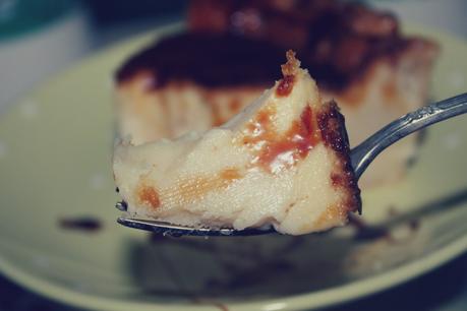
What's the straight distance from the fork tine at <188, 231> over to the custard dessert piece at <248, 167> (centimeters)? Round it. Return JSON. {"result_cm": 2}
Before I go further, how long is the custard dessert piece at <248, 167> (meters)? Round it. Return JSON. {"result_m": 0.05}
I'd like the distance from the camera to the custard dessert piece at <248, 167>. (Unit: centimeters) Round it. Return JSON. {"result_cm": 26}
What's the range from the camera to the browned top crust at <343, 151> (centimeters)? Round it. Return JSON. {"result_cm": 26}
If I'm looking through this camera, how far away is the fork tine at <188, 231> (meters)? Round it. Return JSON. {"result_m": 0.26}
